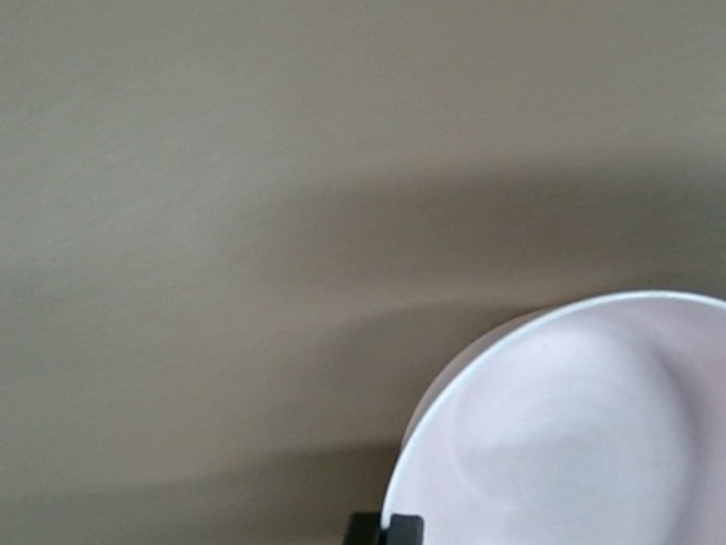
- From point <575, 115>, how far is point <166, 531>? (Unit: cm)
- The distance is about 15.8 centimeters.
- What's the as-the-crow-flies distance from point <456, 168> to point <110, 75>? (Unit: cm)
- Just about 9.1 centimeters.
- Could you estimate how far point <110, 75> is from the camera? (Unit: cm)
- It's 18.8 centimeters away.
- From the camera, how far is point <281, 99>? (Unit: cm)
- Point <281, 99> sits about 18.7 centimeters away.
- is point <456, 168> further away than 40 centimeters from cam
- no
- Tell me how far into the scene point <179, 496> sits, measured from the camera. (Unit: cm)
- 19.5 centimeters or so.
